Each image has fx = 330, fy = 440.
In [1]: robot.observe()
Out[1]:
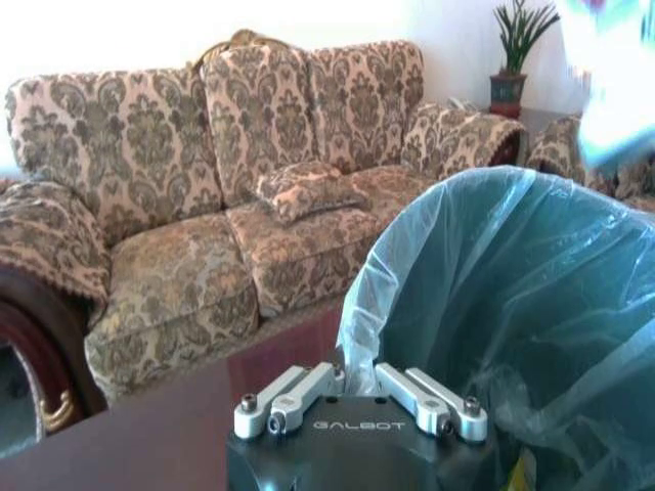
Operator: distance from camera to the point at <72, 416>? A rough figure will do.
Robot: about 103 centimeters
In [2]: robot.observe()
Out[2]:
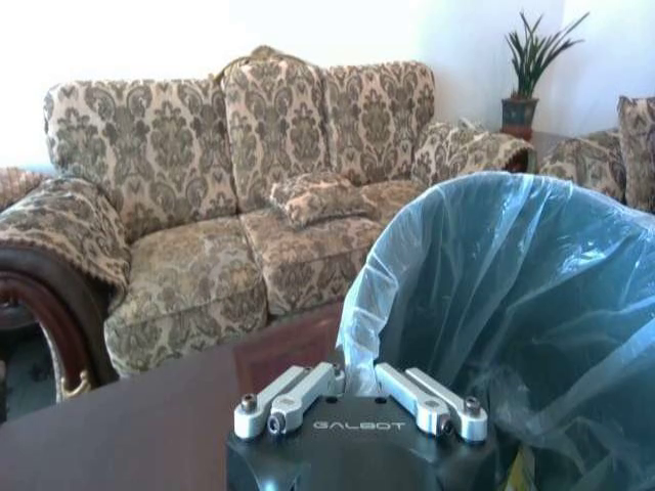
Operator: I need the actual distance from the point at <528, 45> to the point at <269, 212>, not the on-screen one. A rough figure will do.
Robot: about 215 centimeters
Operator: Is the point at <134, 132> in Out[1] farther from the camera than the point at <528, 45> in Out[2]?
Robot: nope
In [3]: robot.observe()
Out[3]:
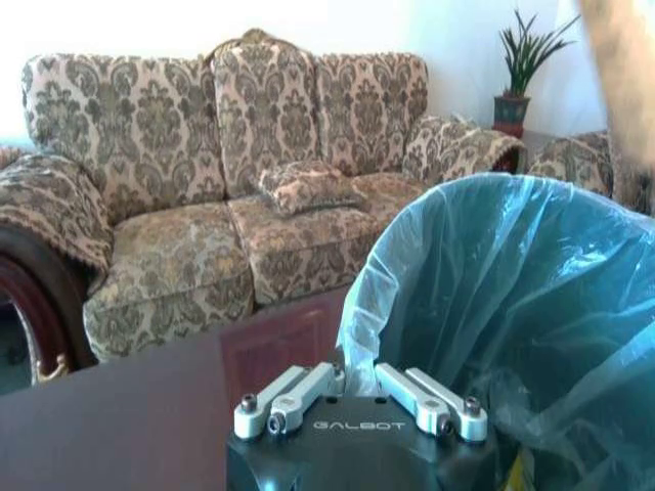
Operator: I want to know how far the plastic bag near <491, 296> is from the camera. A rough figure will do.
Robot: about 30 centimeters
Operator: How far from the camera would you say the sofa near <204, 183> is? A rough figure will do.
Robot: about 162 centimeters
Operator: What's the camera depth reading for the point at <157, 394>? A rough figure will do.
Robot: about 67 centimeters
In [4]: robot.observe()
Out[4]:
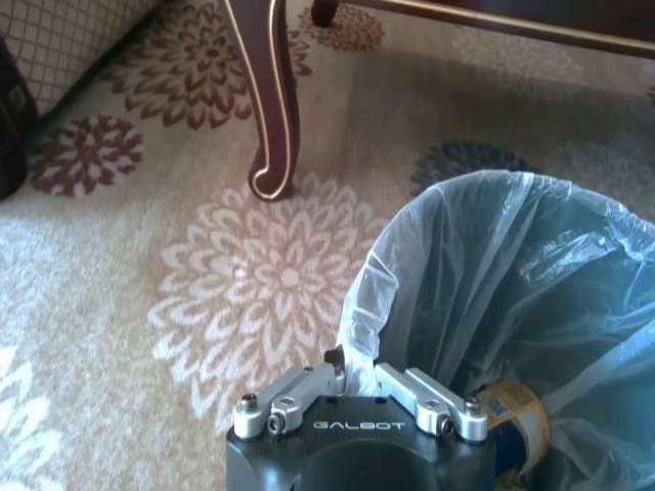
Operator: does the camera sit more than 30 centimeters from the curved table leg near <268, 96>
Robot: yep
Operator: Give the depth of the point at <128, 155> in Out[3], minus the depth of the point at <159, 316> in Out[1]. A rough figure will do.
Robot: 41 centimeters
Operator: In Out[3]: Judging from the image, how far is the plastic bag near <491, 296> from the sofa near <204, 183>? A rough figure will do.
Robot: about 155 centimeters
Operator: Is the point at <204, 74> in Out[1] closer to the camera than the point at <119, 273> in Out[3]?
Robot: nope
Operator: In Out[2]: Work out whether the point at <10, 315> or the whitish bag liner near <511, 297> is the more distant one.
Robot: the point at <10, 315>
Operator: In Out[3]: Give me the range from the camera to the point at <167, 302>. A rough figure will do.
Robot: about 110 centimeters
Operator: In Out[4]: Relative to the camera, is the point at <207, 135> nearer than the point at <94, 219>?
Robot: nope
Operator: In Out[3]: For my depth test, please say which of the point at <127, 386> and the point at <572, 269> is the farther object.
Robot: the point at <127, 386>
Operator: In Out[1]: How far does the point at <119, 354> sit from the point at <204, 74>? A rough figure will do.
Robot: about 102 centimeters
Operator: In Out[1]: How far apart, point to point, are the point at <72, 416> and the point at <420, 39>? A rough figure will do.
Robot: about 241 centimeters
